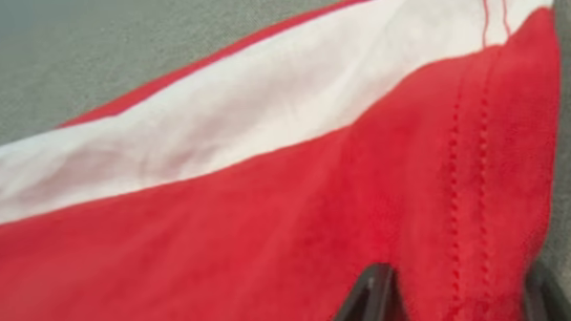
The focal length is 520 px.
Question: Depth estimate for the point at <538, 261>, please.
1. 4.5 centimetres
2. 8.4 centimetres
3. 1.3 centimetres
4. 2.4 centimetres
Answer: 2

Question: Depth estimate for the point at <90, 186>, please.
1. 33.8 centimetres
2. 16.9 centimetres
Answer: 2

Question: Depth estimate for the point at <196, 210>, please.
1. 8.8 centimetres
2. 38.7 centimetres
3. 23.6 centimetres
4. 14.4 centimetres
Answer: 4

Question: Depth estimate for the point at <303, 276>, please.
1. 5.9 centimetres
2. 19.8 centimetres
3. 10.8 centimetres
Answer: 3

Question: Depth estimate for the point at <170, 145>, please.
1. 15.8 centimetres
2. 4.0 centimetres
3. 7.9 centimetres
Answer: 1

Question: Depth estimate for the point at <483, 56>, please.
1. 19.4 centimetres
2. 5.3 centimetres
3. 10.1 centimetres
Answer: 3

